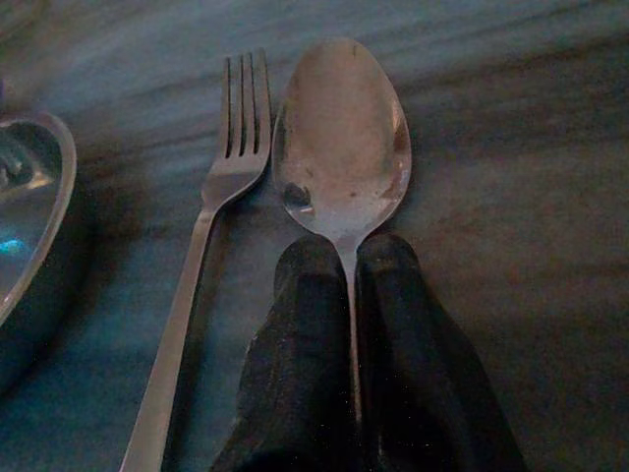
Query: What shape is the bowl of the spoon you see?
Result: The bowl of the spoon is oval.
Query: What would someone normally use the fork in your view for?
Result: Picking up and eating food
Query: closer to camera: the spoon located at (342, 144) or the point at (505, 232)? Answer in a sentence.
Result: Weighing the spoon located at (342, 144) against the point at (505, 232) for camera distance, the nearer is the point at (505, 232).
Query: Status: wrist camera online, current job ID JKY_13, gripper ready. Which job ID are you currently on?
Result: JKY_13
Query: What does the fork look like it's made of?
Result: Shiny metal, likely steel
